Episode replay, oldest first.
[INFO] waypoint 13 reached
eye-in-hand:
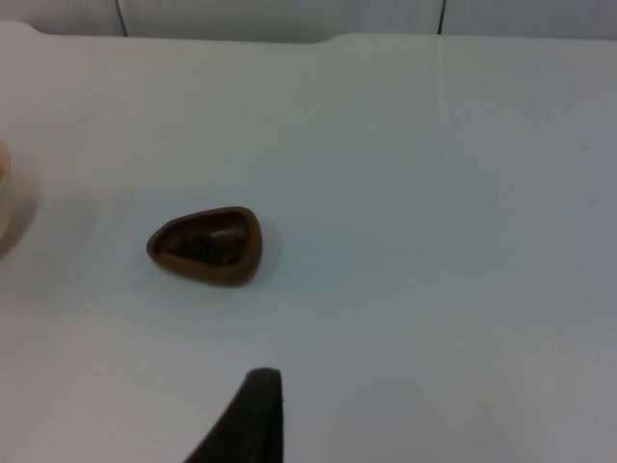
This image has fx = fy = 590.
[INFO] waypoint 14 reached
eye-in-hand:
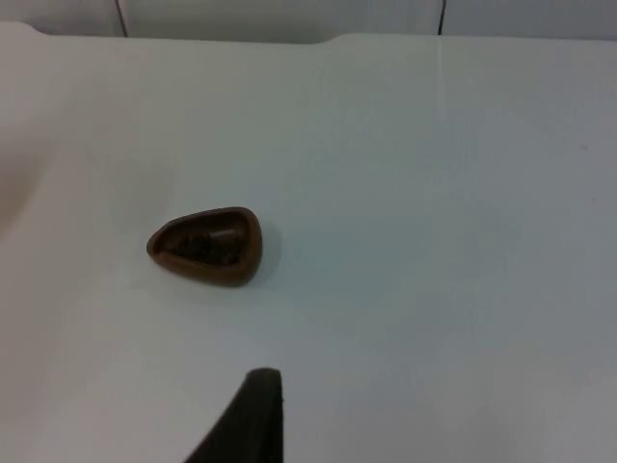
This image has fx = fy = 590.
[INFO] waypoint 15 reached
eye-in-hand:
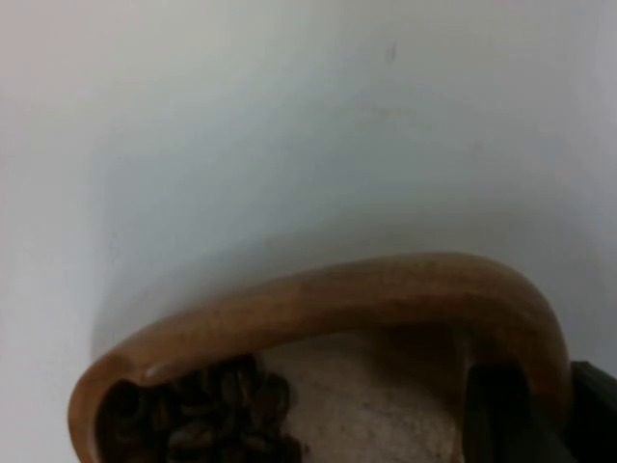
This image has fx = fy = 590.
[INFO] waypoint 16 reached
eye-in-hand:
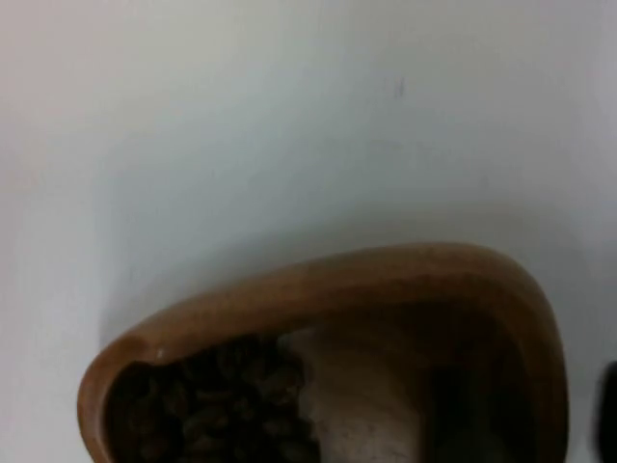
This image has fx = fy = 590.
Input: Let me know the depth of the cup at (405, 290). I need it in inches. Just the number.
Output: 5.3
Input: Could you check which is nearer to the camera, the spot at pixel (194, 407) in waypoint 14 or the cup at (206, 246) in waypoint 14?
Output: spot at pixel (194, 407) in waypoint 14
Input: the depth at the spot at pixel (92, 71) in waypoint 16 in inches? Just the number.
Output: 5.7
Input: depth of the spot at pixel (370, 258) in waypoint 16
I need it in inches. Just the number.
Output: 5.5
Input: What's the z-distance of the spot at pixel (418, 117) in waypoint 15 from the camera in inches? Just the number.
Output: 5.5
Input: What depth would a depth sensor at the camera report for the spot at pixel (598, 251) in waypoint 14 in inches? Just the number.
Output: 19.4
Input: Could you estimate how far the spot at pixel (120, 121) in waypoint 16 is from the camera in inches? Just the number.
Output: 5.7
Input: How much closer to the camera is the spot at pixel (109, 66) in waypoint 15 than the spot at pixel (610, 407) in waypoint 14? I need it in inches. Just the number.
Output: 10.3
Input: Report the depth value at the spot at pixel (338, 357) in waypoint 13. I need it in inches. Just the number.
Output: 17.1
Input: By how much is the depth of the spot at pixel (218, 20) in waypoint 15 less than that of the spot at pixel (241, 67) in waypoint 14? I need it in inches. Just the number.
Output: 21.8
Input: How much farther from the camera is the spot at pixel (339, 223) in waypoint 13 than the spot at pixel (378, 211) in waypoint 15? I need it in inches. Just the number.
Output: 15.0
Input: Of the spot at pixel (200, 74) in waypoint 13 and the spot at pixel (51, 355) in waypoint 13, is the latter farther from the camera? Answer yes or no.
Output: no
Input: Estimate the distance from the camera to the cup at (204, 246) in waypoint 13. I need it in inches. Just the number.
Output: 19.6
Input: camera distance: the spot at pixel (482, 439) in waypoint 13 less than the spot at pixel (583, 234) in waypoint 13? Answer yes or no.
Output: yes
